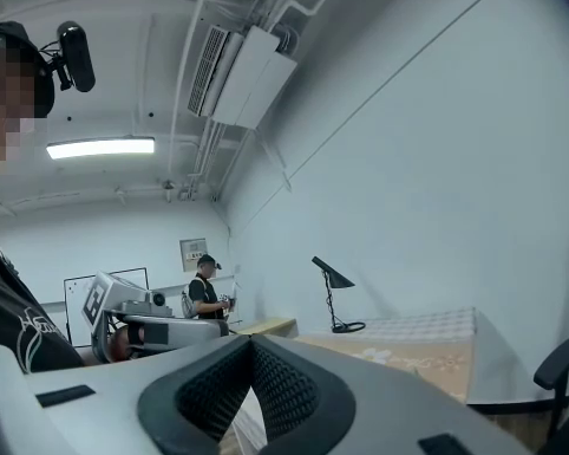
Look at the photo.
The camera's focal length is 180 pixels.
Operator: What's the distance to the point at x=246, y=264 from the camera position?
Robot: 244.2 centimeters, roughly.
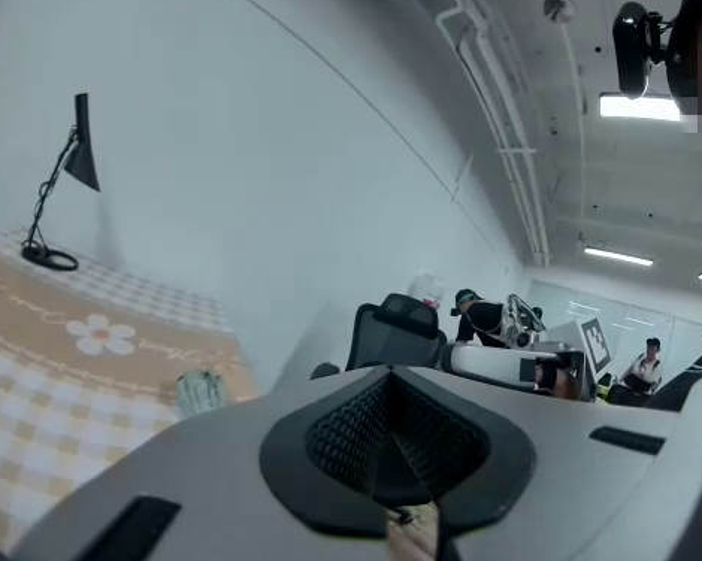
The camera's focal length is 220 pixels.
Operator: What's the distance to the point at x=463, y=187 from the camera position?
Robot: 153.3 centimeters, roughly.
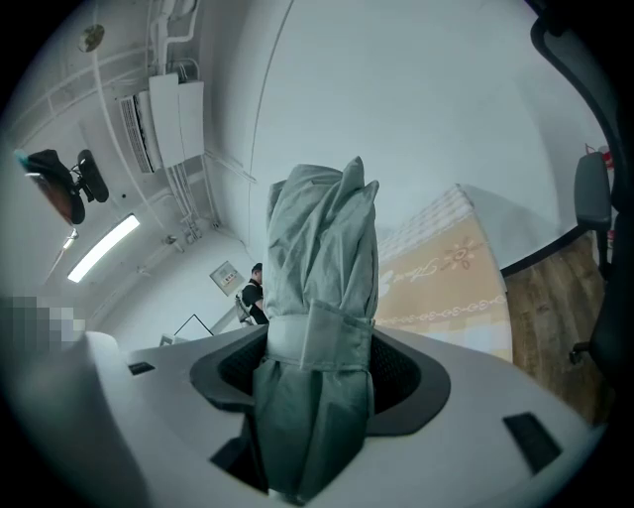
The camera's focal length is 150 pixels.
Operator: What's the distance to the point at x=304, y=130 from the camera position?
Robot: 75.0 centimeters, roughly.
